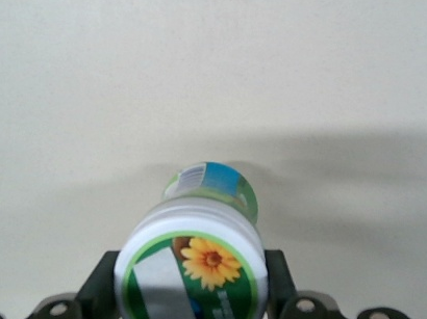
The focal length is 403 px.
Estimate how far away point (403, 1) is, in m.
0.229
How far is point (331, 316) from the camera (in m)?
0.107
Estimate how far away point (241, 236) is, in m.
0.132
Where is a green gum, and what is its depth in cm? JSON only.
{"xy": [192, 291], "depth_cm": 13.4}
